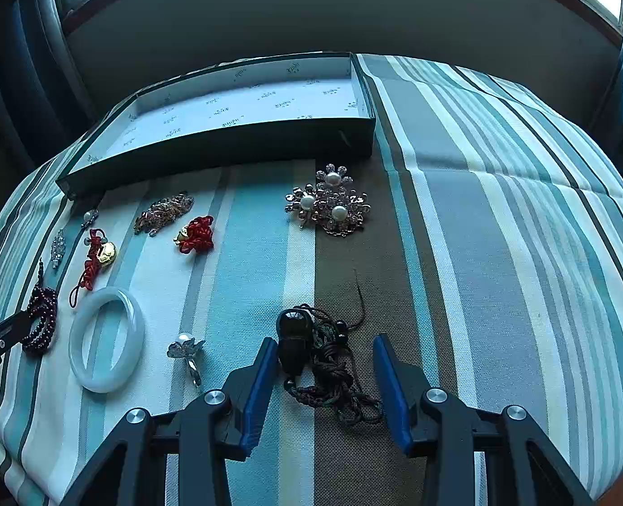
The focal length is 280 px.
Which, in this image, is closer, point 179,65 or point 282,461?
point 282,461

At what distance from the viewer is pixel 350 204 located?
15.9 cm

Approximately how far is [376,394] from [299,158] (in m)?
0.168

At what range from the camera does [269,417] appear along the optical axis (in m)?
0.106

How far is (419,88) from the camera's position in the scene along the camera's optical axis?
290 millimetres

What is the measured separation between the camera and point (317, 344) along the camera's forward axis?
4.64 inches

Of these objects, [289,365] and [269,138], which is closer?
[289,365]

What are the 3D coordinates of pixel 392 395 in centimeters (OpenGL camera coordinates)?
(2.7, -4.7, -8.0)

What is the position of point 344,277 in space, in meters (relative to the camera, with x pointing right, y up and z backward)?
(0.017, -0.013, -0.143)

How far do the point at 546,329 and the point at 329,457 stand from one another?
0.450 ft

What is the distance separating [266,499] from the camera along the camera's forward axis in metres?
0.082

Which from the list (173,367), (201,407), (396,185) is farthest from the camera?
(396,185)

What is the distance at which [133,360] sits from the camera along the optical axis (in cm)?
11.9

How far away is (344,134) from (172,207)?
0.433ft

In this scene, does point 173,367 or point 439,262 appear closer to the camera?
point 173,367

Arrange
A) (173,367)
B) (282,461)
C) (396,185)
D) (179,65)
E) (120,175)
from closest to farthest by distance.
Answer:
(282,461) < (173,367) < (396,185) < (120,175) < (179,65)

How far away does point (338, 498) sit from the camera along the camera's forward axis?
8.1cm

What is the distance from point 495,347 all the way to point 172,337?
172 millimetres

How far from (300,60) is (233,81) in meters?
0.097

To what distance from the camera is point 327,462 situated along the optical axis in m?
0.092

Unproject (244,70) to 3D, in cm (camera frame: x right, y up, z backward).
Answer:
(-9.4, 25.1, -30.7)

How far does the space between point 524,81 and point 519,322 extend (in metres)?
0.853

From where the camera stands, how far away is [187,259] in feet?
0.524
